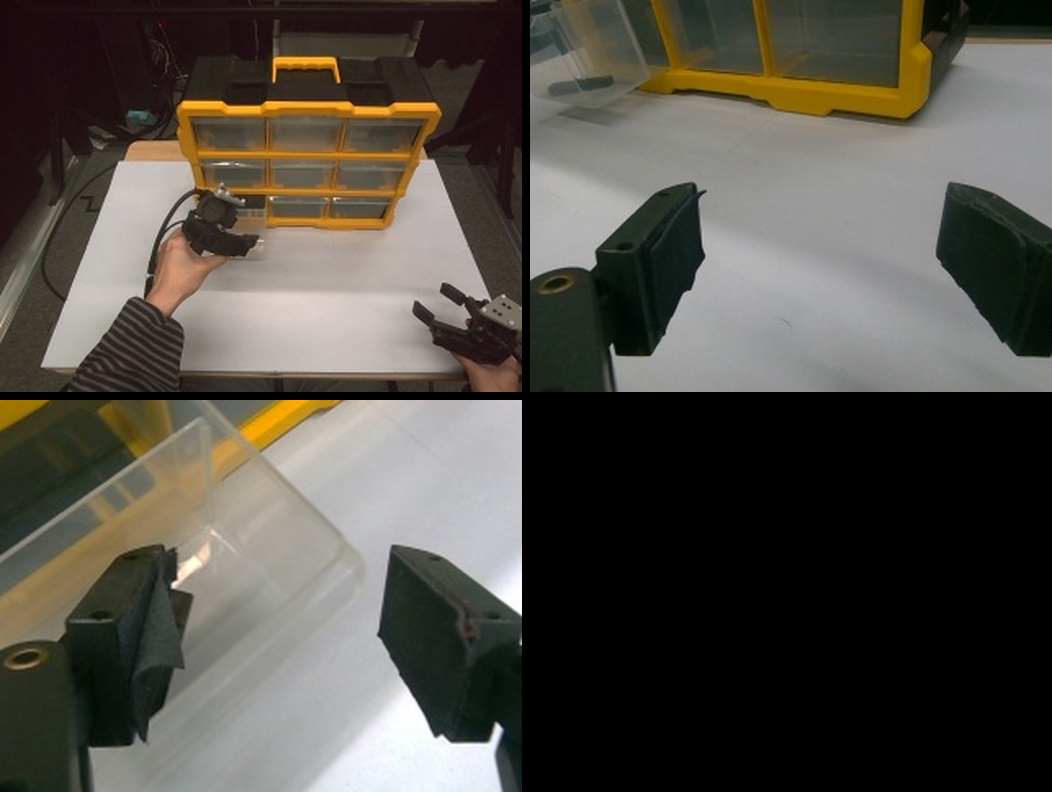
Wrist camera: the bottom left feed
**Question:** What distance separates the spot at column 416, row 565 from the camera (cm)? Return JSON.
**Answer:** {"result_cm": 10.0}

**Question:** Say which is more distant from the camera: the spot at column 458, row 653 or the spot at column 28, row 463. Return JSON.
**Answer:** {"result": "spot at column 28, row 463"}

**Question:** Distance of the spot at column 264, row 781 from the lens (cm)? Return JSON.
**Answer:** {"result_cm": 20.5}

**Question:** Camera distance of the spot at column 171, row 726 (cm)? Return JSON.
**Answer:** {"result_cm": 11.4}

